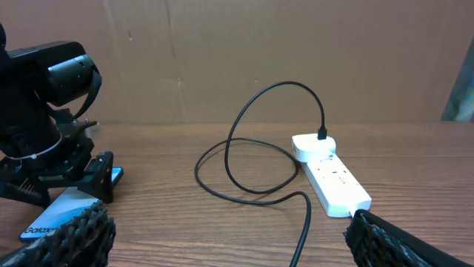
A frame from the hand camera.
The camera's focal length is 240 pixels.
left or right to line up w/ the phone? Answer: Left.
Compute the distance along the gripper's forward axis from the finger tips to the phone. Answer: About 0.218 meters along the axis.
